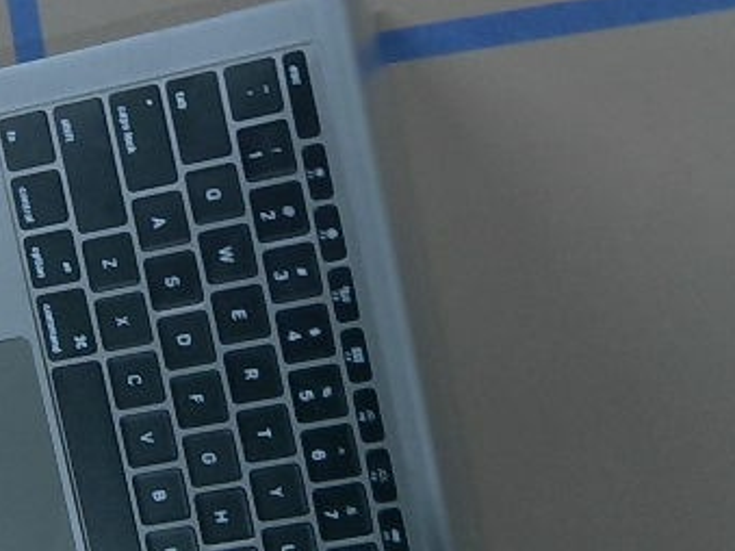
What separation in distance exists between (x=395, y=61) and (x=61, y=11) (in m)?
0.109

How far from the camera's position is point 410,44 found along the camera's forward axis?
0.314m

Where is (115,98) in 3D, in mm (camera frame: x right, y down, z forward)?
(-78, -55, 307)

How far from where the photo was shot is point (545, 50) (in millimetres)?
312

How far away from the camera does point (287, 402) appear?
31.4cm

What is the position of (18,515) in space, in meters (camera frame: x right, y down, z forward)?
(-0.116, 0.080, 0.327)

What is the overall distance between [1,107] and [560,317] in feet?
0.619

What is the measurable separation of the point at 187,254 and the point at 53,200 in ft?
0.155

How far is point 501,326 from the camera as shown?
1.057 feet

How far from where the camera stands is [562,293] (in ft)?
1.051

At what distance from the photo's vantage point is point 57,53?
31.7 cm

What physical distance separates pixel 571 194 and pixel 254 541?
0.479 ft

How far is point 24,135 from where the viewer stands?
12.20 inches

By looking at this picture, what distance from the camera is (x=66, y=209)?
31.1 cm

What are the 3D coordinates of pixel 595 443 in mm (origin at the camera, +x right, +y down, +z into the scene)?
(70, 52, 325)

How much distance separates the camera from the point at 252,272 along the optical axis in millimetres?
310

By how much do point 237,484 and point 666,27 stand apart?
19.1 centimetres

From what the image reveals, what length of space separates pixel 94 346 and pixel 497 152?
14.0 centimetres
